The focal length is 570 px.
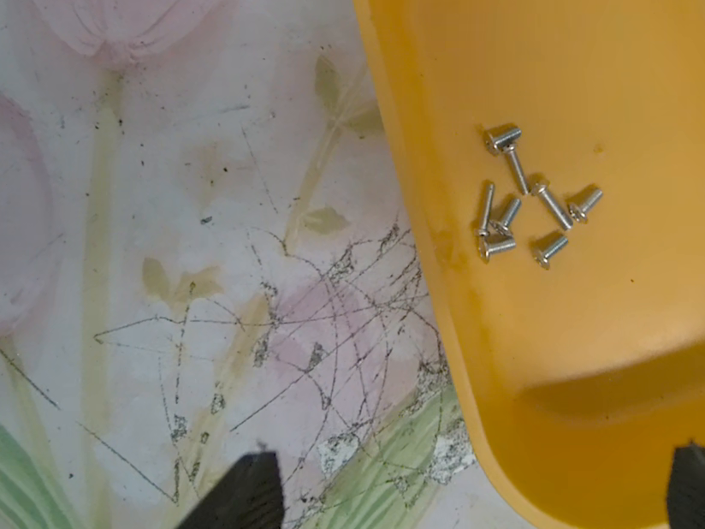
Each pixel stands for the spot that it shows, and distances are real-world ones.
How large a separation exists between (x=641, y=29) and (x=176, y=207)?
22.5cm

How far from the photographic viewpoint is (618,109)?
0.763 ft

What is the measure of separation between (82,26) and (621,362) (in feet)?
0.94

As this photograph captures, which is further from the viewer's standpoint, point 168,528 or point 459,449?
point 168,528

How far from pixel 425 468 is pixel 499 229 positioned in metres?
0.10

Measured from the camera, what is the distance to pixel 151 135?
28.7cm

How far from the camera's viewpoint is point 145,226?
29.2 cm

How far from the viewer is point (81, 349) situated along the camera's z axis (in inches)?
11.94

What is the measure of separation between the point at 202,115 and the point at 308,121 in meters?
0.05

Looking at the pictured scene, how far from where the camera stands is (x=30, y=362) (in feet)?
1.01

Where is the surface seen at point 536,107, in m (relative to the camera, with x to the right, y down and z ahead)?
(0.082, -0.065, 0.241)

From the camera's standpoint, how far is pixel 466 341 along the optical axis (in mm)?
209

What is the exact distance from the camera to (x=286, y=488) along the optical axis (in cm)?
28.6

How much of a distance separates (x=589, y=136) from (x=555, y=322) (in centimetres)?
7.9

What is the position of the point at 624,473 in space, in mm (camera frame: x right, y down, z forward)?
(105, 74, 218)

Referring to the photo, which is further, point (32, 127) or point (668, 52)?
point (32, 127)

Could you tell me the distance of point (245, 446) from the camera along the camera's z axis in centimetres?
28.9

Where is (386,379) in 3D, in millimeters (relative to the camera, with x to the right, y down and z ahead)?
(18, 46, 272)

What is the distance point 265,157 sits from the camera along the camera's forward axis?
0.28m

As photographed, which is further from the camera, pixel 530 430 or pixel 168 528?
pixel 168 528

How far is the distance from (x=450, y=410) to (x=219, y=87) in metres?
0.17
